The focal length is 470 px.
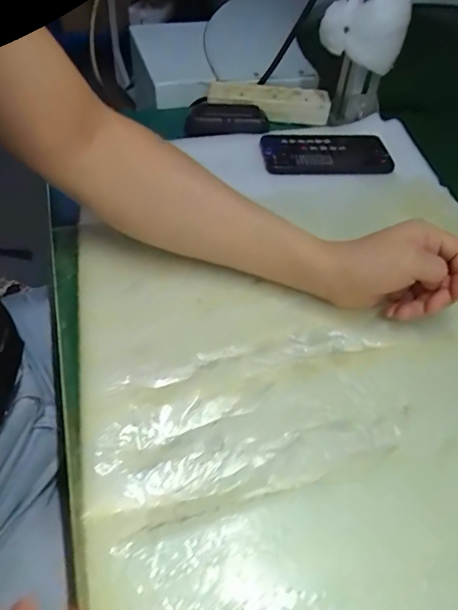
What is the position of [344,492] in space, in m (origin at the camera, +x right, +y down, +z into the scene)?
(0.077, 0.126, 0.313)

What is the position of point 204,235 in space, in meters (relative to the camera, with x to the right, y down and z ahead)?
(-0.021, -0.061, 0.409)

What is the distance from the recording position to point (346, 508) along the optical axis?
307 mm

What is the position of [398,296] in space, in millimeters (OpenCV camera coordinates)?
(150, -8, 415)

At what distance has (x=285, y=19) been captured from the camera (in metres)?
0.675

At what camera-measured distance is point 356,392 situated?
36.2cm

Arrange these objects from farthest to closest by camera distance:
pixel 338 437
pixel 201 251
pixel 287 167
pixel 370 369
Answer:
pixel 287 167 → pixel 201 251 → pixel 370 369 → pixel 338 437

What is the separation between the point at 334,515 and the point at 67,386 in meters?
0.211

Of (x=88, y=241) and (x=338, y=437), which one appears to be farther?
(x=88, y=241)

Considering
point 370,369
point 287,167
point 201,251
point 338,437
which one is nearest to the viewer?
point 338,437

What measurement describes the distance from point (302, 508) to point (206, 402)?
0.102 m

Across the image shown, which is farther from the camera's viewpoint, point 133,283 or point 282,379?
point 133,283

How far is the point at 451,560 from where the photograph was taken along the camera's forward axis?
0.932 ft

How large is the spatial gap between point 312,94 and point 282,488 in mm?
556

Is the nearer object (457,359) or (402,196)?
(457,359)

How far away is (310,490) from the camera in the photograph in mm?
312

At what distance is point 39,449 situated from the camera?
1.423ft

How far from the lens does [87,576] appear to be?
0.268 meters

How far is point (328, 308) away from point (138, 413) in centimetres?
18.3

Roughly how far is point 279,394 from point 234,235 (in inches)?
5.58

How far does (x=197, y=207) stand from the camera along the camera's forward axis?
0.397 m

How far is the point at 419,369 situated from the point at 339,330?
7.0cm

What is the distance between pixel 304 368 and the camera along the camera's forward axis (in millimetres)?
376
